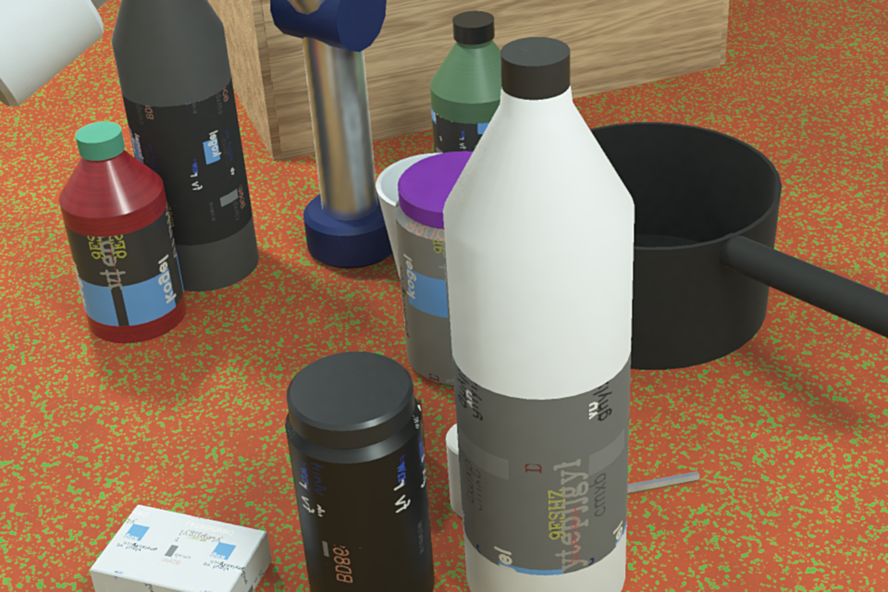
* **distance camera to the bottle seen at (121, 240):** 93.8 cm
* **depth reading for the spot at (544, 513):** 70.0 cm
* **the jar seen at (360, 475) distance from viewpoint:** 68.5 cm
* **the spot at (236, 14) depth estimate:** 119.7 cm
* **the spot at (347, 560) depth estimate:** 71.7 cm
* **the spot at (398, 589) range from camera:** 73.4 cm
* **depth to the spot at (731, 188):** 100.0 cm
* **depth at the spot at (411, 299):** 89.6 cm
